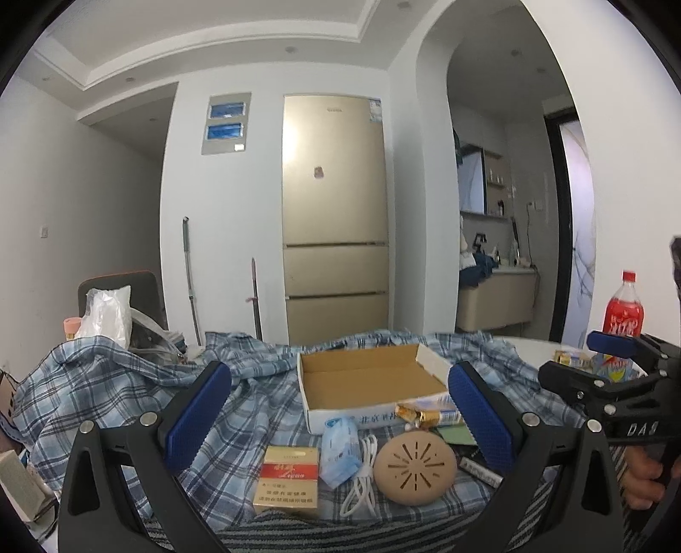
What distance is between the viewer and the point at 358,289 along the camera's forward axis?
4.266 ft

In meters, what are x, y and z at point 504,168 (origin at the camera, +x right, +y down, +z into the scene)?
(1.508, -1.091, 1.881)

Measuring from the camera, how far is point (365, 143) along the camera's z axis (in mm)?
1185

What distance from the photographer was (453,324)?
1529mm

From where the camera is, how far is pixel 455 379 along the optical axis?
0.099 metres

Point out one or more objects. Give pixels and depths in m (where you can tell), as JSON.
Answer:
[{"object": "soft blue mask packet", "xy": [339, 451], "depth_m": 0.220}, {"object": "cigarette pack", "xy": [287, 481], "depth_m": 0.187}, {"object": "striped grey fabric", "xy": [290, 532]}, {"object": "blue plaid cloth", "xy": [107, 383]}, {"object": "fridge", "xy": [336, 212], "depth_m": 1.221}, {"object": "round beige disc", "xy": [415, 468], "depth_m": 0.199}]

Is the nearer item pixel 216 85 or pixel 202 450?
pixel 202 450

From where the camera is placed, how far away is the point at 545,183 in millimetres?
1547

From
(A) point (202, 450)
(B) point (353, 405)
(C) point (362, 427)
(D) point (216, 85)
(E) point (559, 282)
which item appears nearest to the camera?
(A) point (202, 450)

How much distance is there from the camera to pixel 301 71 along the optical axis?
1492 millimetres

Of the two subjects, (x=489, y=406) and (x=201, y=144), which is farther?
(x=201, y=144)

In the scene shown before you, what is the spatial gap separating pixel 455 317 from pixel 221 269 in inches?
61.13

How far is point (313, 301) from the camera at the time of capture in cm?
126.9

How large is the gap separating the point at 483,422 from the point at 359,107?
1467mm

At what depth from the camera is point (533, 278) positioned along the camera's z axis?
1.571 meters

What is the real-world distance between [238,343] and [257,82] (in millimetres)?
1939

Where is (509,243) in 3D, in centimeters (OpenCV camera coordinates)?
(153.0, -39.9, 199.0)

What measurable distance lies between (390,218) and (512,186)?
4.352 feet
